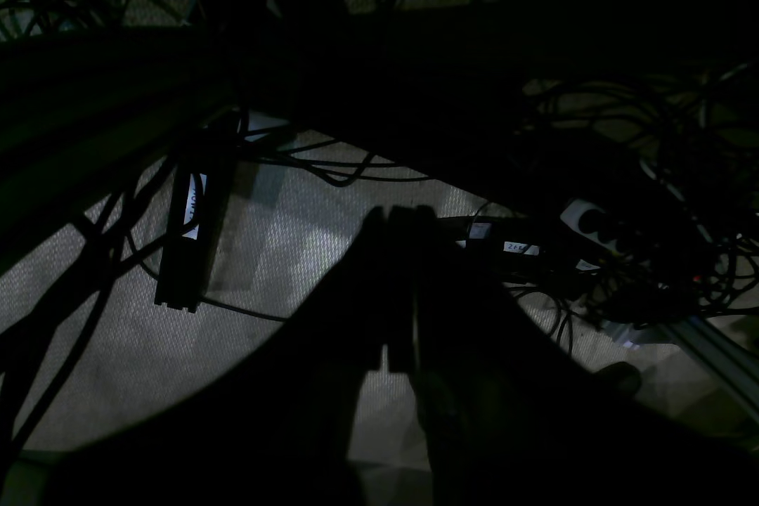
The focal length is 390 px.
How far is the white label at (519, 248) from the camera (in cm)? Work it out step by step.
Physical size: about 6.3 cm
Opposite edges: (504, 246), (539, 251)
Size in pixels = sqrt((539 - 504)^2 + (251 - 246)^2) = 35 px
Depth = focal length * physical size / size in pixels = 390 * 6.3 / 35 = 70.2 cm
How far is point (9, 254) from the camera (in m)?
0.135
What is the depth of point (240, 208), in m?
0.543
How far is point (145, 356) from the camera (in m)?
0.570
